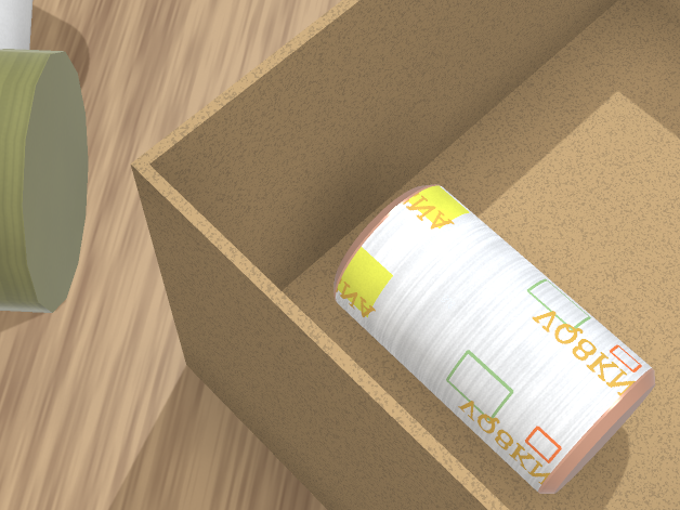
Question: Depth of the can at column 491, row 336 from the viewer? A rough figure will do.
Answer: Roughly 44 cm from the viewpoint.

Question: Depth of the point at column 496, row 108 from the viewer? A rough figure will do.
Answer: Roughly 57 cm from the viewpoint.

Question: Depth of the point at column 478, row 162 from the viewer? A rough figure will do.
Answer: Roughly 55 cm from the viewpoint.

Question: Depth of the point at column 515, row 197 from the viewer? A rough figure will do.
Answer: Roughly 54 cm from the viewpoint.

